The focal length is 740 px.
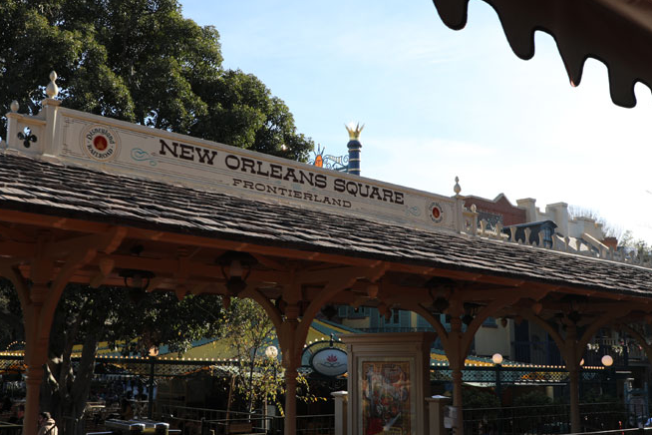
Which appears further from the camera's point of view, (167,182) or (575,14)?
(167,182)

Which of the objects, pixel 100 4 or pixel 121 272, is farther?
pixel 100 4

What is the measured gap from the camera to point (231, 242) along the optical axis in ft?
21.3

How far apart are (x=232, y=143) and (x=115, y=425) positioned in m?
7.84

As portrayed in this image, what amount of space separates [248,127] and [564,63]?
1474cm

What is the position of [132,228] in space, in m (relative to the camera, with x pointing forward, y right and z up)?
(5.94, -1.59, -0.09)

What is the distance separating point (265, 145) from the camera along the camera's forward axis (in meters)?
18.1

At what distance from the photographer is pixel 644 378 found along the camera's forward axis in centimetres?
2939

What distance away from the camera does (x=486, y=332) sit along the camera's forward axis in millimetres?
36030

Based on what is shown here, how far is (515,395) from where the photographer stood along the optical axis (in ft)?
66.1

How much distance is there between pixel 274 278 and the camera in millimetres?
9244

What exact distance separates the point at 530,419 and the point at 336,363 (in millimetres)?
4861

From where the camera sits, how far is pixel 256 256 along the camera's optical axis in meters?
8.46

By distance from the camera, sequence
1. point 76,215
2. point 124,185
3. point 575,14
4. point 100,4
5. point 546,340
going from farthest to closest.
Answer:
point 546,340 → point 100,4 → point 124,185 → point 76,215 → point 575,14

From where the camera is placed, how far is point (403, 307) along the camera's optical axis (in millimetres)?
11591

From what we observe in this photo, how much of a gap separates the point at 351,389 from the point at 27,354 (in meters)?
5.61

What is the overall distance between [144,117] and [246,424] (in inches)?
285

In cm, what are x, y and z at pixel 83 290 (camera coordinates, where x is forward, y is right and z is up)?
(1479, -498, -151)

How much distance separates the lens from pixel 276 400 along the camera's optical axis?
17929mm

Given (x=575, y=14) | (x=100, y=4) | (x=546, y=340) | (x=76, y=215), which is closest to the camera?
(x=575, y=14)

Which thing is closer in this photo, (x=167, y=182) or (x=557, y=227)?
(x=167, y=182)

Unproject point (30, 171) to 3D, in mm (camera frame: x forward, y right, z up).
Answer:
(6783, -2801, 439)

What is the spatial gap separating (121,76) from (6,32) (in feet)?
8.72
